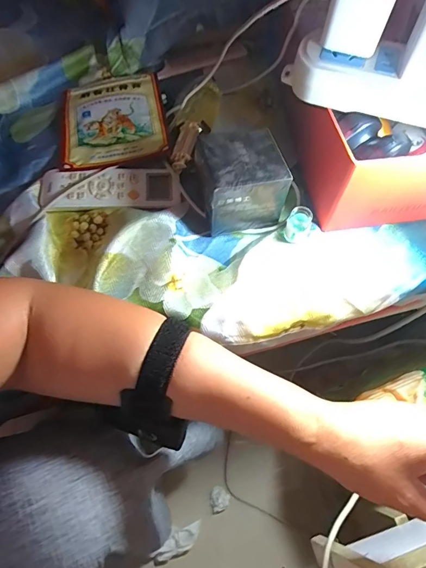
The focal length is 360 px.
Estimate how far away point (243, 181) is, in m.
0.305
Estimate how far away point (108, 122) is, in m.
0.394
